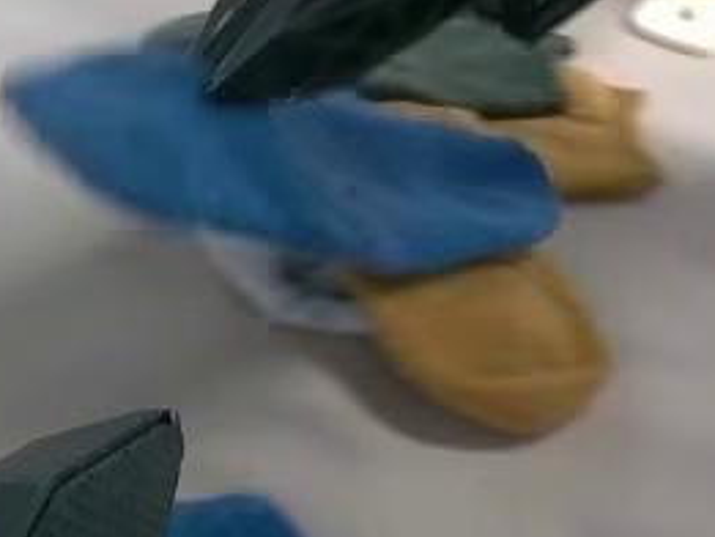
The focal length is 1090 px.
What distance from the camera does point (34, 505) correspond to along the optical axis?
0.243ft

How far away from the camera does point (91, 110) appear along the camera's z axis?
0.233 metres

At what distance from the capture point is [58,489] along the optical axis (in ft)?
0.253

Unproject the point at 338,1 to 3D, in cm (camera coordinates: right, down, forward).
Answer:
(-0.4, -5.6, 23.4)

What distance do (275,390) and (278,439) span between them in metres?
0.016

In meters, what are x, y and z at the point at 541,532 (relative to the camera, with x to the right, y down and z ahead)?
(0.041, 0.059, 0.236)

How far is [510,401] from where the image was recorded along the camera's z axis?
25.8 cm

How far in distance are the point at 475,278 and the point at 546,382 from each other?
0.036 metres

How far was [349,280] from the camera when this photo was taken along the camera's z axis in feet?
0.897

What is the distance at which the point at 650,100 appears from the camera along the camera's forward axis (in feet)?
1.436

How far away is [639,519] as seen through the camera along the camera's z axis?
244mm

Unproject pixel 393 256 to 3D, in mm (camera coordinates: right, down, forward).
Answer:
(9, -3, 269)

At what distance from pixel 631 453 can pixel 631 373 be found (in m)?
0.031

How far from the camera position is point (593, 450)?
0.260 meters

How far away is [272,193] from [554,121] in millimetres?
165

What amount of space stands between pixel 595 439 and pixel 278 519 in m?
0.090

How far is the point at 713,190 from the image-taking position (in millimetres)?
381
